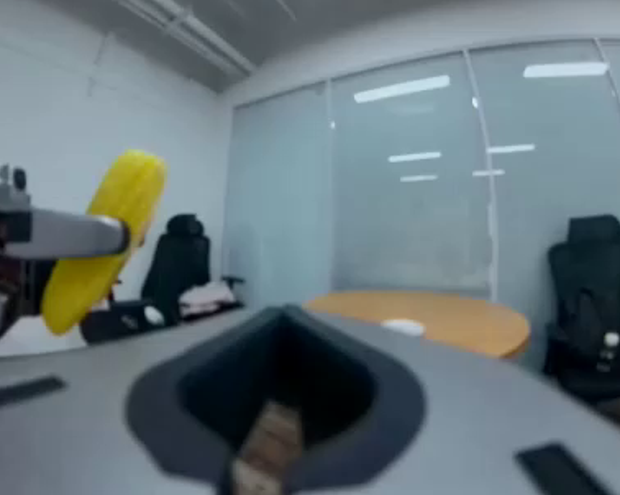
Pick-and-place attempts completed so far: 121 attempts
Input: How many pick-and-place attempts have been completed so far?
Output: So far, 121 attempts have been completed.
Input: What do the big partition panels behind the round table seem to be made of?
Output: Frosted glass
Input: the surface at column 415, row 302 or the surface at column 361, row 5 nearer to camera
Return JSON.
Output: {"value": "surface at column 415, row 302"}
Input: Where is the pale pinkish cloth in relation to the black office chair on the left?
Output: The pale pinkish cloth is on the seat of the black office chair.
Input: From the camera, how far is the corn cob located at column 132, row 189? Measure in metres. Return JSON.
Output: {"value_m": 0.15}
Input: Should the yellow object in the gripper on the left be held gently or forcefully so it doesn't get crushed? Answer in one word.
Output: Gently
Input: How far away from the viewer does the surface at column 230, row 208 sit? Measure in metres. Return JSON.
Output: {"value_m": 2.26}
